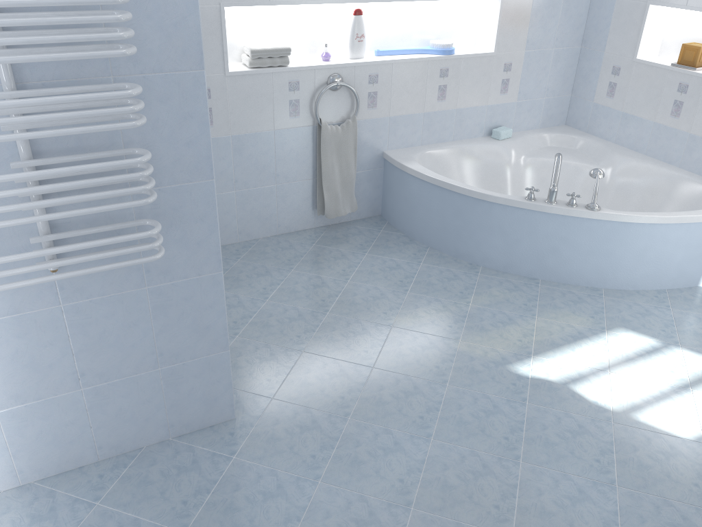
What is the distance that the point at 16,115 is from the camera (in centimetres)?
155

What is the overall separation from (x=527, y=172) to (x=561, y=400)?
2.00 meters

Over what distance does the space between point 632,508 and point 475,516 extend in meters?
0.55

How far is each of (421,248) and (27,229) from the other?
7.81 feet

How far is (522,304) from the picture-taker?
10.4ft

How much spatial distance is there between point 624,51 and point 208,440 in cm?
348

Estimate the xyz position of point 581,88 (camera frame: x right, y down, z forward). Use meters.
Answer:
(1.63, -1.23, 4.30)

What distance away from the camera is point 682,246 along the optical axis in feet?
10.6

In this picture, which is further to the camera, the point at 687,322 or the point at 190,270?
the point at 687,322

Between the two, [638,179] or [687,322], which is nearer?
[687,322]

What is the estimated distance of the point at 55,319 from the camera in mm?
1872

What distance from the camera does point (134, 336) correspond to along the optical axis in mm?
2022

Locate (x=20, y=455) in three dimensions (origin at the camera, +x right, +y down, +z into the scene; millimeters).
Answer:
(-1104, 639, 2028)

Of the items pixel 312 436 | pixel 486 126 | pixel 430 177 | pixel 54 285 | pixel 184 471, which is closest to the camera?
pixel 54 285

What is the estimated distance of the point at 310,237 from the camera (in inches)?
148

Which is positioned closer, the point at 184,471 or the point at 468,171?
the point at 184,471

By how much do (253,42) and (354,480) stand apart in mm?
2411

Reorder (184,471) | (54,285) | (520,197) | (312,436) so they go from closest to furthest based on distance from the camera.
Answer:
1. (54,285)
2. (184,471)
3. (312,436)
4. (520,197)

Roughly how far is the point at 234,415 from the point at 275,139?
1.72m

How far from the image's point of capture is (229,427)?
7.70 feet

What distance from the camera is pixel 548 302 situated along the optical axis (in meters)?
3.20

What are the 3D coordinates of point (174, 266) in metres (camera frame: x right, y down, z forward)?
(-0.57, 0.01, 1.97)

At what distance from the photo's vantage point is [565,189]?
4.09 metres
